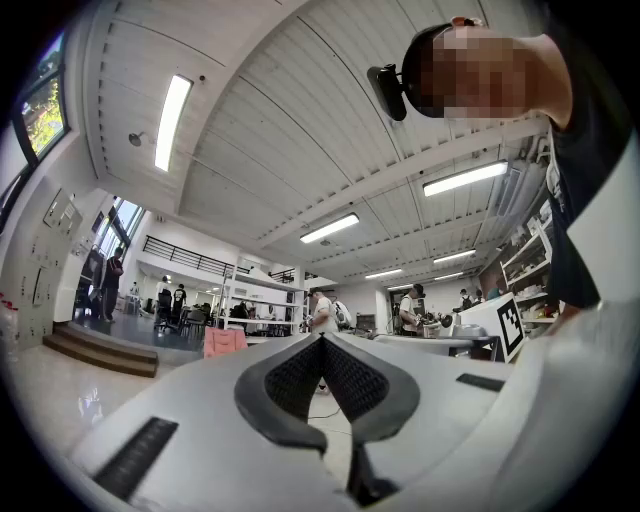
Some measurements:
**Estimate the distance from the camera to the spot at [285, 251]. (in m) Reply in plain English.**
The depth at the spot at [285, 251] is 4.34m.

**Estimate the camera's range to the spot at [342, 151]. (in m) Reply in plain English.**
The estimated depth of the spot at [342, 151] from the camera is 1.63m.

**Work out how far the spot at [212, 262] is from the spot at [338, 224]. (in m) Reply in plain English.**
The spot at [212, 262] and the spot at [338, 224] sit about 8.24m from each other.

